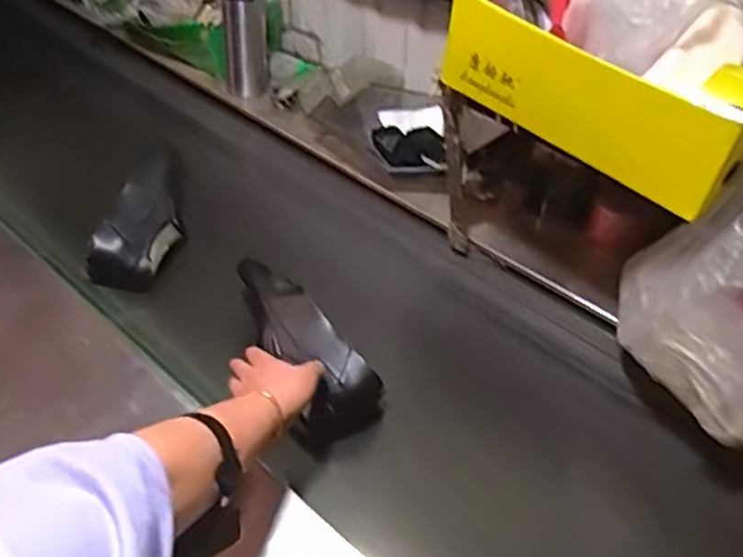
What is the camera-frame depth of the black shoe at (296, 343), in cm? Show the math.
Opposite edges: (245, 257), (334, 442)
Physical span parallel to the image plane ~ 24.9 cm
Apparent span = sqrt((334 - 245)**2 + (442 - 257)**2) = 205 px
Focal length ~ 680 px
Depth = focal length * physical span / apparent span = 680 * 24.9 / 205 = 82.6 cm
